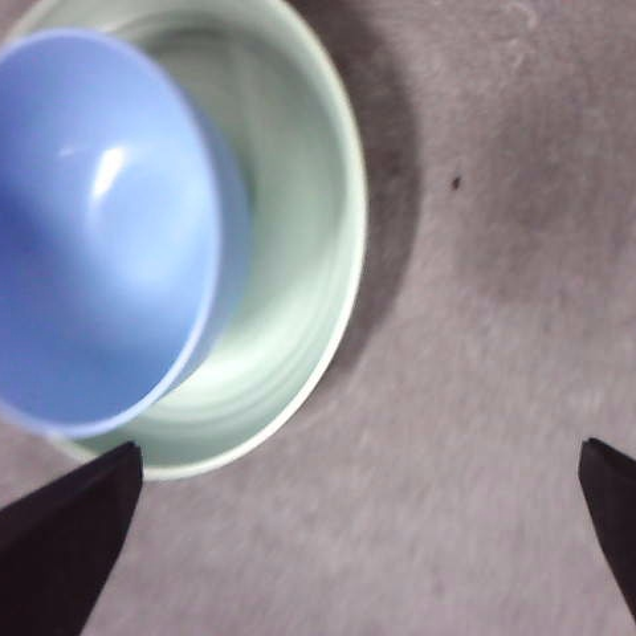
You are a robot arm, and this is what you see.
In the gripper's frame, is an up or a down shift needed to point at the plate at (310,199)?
Up.
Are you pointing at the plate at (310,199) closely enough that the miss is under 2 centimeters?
Nope.
